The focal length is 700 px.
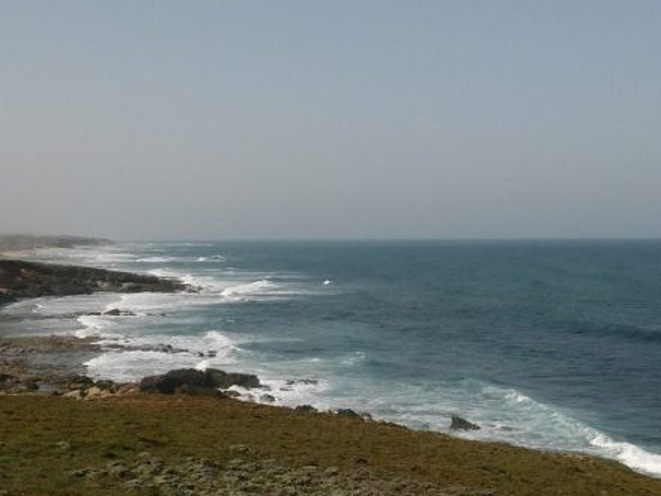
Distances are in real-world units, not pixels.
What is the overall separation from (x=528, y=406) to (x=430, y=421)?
9855 mm

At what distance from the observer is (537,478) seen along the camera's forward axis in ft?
106

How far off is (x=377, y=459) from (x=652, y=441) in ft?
77.2

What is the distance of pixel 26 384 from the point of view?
172 feet

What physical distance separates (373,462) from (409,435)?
7.44 metres

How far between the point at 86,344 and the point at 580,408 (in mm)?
49850

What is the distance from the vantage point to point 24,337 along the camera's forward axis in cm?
7827

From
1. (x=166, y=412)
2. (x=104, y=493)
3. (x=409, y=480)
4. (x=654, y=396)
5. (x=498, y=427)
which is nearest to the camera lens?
(x=104, y=493)

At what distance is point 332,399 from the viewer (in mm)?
56406

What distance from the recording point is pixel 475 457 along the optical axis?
35329mm

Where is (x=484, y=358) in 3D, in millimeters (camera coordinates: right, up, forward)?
(16642, -11970, 74645)

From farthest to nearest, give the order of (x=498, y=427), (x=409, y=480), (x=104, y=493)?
(x=498, y=427) → (x=409, y=480) → (x=104, y=493)

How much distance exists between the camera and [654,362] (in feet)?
230

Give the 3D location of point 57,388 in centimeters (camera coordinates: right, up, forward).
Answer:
(-1976, -1026, 5158)

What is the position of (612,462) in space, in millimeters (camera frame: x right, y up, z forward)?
(15899, -12105, 38836)

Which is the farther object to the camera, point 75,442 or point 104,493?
point 75,442

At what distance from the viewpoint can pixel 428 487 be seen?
2888 cm

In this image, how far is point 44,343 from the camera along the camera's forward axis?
242ft

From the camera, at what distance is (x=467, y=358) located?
7471 cm

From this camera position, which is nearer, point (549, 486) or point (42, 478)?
point (42, 478)

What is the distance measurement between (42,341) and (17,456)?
48732 mm

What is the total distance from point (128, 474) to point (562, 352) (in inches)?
2344

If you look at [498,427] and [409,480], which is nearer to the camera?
[409,480]
